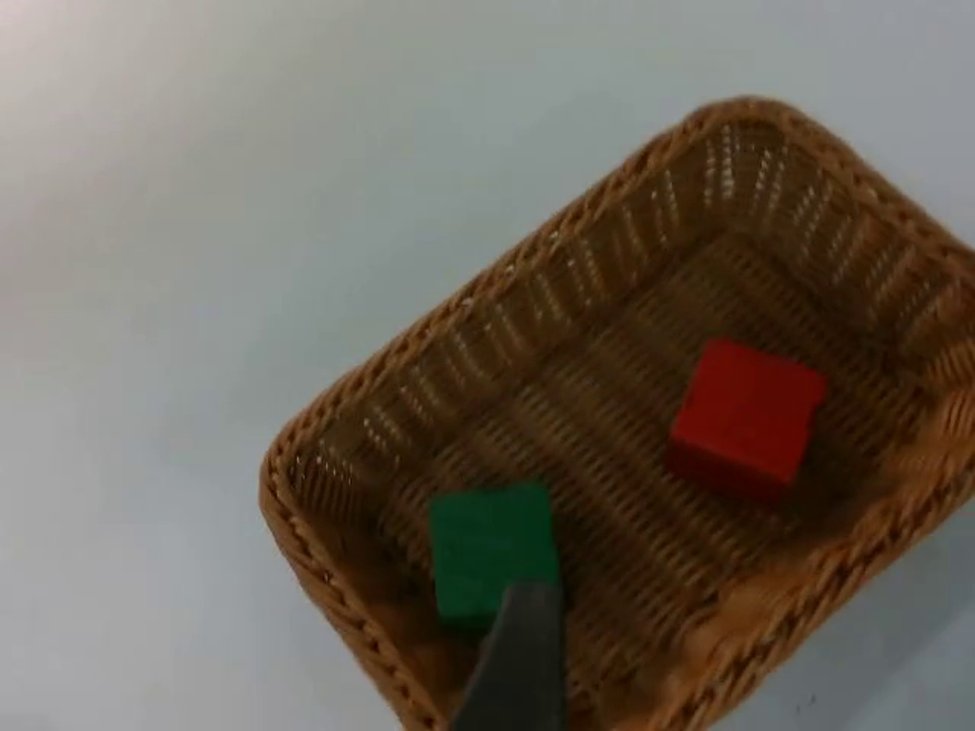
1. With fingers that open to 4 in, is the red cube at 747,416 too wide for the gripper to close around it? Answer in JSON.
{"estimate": false}
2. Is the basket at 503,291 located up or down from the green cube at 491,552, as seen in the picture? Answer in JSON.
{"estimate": "up"}
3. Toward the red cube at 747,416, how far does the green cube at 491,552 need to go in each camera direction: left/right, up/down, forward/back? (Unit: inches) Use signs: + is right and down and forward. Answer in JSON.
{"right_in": 4.0, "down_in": -2.1, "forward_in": 0.4}
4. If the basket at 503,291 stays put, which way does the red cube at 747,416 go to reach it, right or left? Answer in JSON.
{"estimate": "left"}
